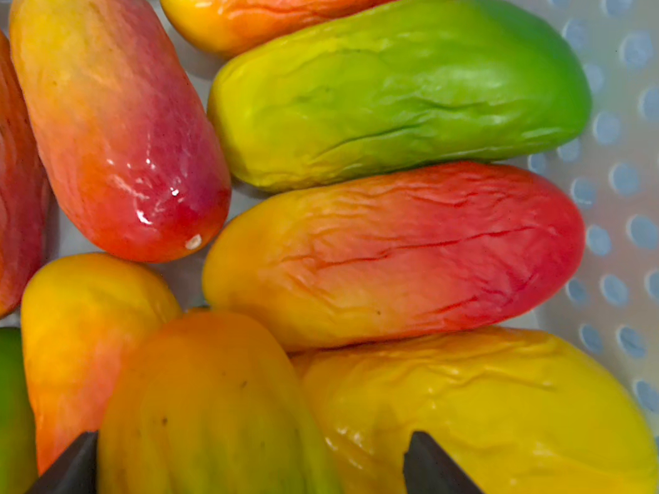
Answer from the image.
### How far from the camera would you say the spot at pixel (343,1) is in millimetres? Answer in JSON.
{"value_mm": 144}

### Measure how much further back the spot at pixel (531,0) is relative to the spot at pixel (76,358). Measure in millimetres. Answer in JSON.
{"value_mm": 35}

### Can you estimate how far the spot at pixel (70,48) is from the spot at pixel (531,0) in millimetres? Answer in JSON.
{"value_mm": 153}

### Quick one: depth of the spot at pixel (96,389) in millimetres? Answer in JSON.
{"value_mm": 114}

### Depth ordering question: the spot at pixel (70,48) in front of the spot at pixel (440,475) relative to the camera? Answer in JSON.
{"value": false}

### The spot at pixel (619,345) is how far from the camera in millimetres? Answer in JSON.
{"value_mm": 147}

